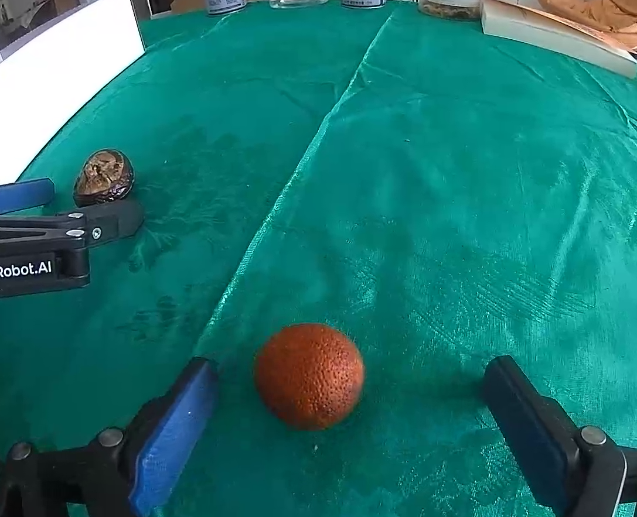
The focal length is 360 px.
Please give distance of pixel (x=444, y=126) from pixel (x=525, y=459). Report lengths in centimetres.

About 19.4 cm

What is the direct line distance between pixel (x=303, y=242) and pixel (x=119, y=338), in centimetres?

About 9.2 cm

need distance pixel (x=610, y=93) to pixel (x=579, y=165)
Report lengths in centimetres.

About 18.1 cm

Give me the depth of pixel (x=610, y=93). Report lengths in centimetres.

About 24.8 cm

What's the distance to pixel (x=119, y=338) from the camera position, in centimetres?

About 13.8 cm

Which is closer to the camera if you compare pixel (x=525, y=459) and pixel (x=532, y=187)?

Pixel (x=525, y=459)

What's the z-distance of pixel (x=579, y=165) from the camera, in centimetres?

About 17.9 cm

From where this photo was taken, how far away is pixel (x=444, y=126), in centimetres?

About 20.8 cm

